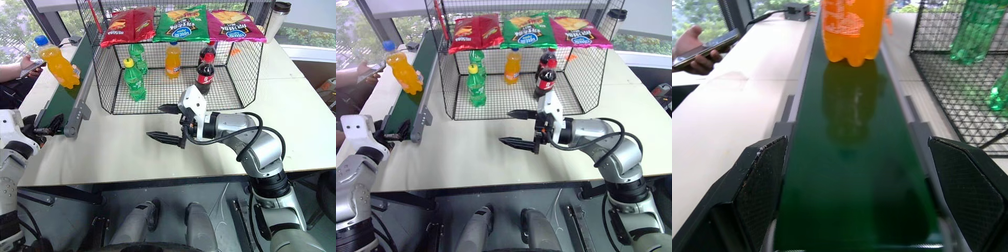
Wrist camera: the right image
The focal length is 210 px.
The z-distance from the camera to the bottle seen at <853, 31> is 19.5 cm.
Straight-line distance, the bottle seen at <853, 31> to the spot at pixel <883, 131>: 10.7 cm.
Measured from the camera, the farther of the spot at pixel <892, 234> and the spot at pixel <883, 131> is the spot at pixel <883, 131>.
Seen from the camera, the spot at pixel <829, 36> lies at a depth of 20.5 cm.
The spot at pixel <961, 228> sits 7.4 cm from the camera.
